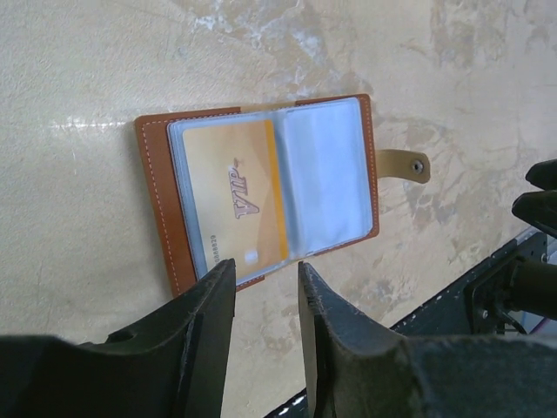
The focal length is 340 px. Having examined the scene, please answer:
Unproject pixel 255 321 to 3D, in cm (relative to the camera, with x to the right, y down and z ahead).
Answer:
(-1.9, 7.2, 22.1)

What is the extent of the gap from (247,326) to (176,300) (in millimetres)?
130

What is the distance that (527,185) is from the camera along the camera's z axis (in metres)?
0.44

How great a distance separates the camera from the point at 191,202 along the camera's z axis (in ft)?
0.56

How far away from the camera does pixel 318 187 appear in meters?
0.22

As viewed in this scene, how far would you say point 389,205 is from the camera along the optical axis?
0.931ft

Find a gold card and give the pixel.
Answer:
[239, 196]

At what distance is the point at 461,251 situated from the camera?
1.187 feet

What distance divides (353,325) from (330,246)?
0.15m

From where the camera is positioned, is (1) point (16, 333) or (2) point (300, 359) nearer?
(1) point (16, 333)

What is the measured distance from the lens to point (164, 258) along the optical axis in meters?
0.17

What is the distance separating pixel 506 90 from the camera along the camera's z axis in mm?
376

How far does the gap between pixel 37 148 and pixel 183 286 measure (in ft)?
0.30

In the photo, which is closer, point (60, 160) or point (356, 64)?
point (60, 160)

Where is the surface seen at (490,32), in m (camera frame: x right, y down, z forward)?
(0.211, -0.183, 0.343)

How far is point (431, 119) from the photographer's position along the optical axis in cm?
30.3

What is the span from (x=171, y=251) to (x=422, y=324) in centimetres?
26.5

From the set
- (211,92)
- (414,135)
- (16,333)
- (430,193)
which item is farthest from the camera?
(430,193)
